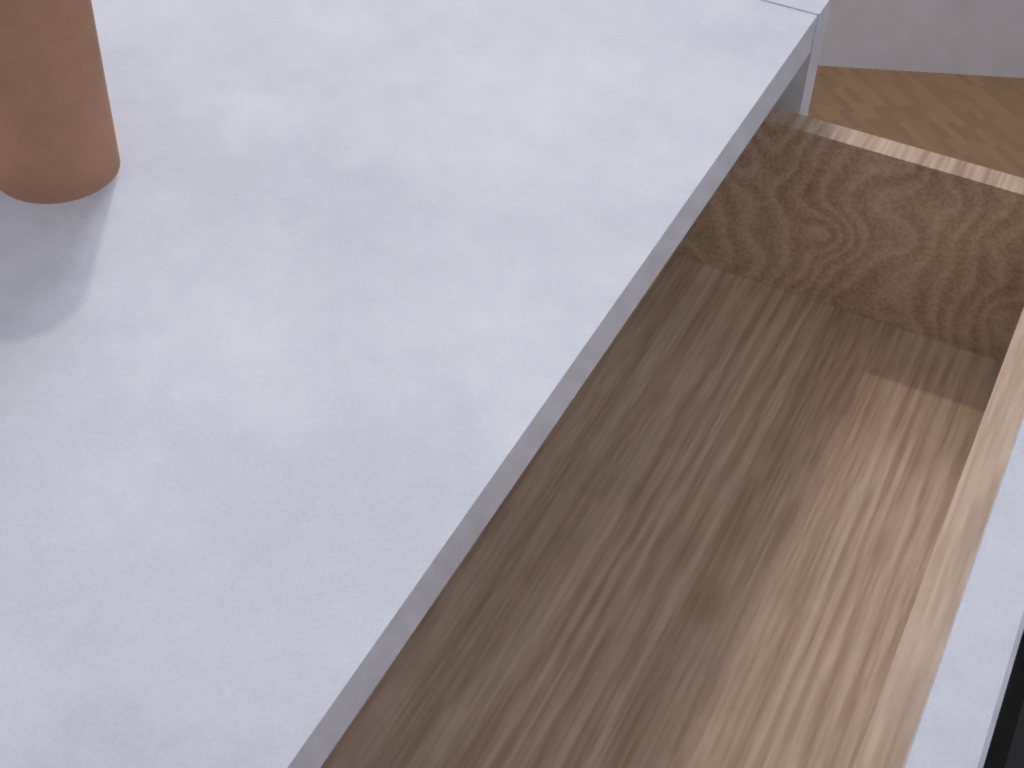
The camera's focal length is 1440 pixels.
<question>Of point (368,411) and point (673,163), which one is farther from the camera?</question>
<answer>point (673,163)</answer>
<question>Of point (202,260) and point (722,535), which one is farther from the camera?</question>
<answer>point (722,535)</answer>
<question>Of point (10,107) and point (922,82), which one is farther from the camera?</question>
<answer>point (922,82)</answer>
<question>Estimate how far from the lens point (575,201) is.</question>
<answer>337mm</answer>
<question>Tell me the distance between point (202,260) and point (368,411).</question>
<answer>61mm</answer>
<question>Length of the straight line joining point (575,201) and point (10,107)?</question>
<answer>127mm</answer>
